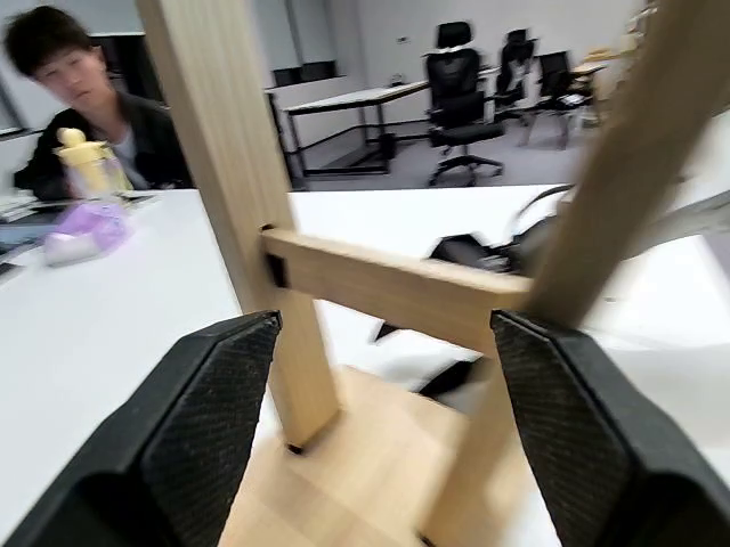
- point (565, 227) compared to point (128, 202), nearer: point (565, 227)
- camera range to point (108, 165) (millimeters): 737
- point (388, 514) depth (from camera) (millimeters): 165
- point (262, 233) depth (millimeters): 151
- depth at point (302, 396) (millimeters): 191
